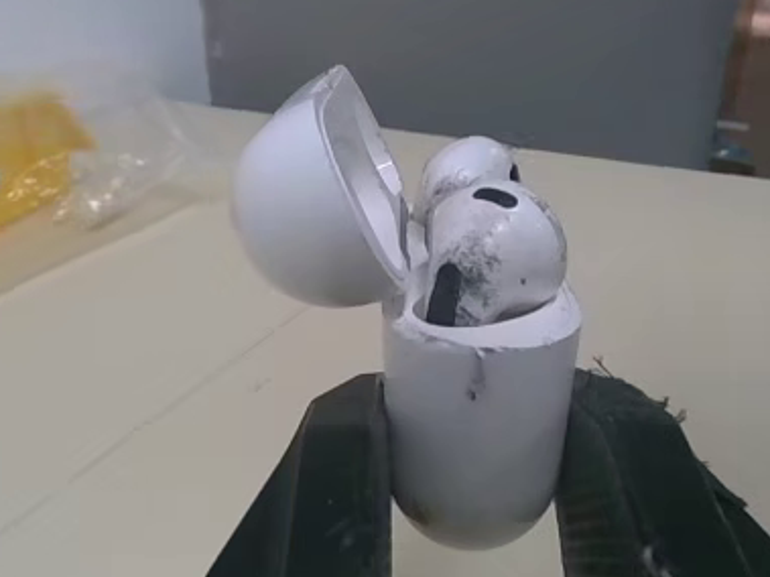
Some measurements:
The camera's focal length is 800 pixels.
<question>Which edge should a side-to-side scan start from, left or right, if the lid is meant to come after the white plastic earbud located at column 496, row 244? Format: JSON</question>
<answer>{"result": "right"}</answer>
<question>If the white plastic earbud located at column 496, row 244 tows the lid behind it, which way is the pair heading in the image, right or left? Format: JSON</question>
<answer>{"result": "right"}</answer>
